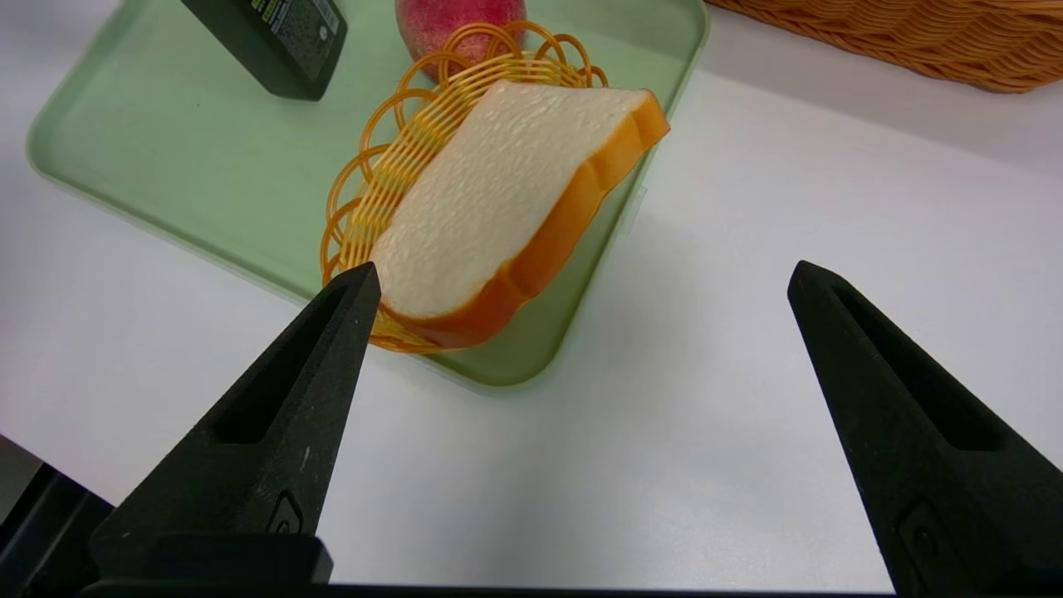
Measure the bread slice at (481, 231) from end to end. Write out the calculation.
Real size ≈ 13.0 cm
Edges: (407, 327), (594, 88)
Apparent size = √((594 - 407)² + (327 - 88)²) = 303 px
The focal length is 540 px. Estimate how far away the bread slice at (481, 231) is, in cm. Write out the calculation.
Depth = focal length × real size / apparent size = 540 × 13.0 / 303 = 23.2 cm
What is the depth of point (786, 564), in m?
0.248
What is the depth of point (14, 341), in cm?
32.5
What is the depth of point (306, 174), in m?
0.329
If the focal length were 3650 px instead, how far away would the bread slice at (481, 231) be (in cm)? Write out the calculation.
Depth = focal length × real size / apparent size = 3650 × 13.0 / 303 = 156.6 cm
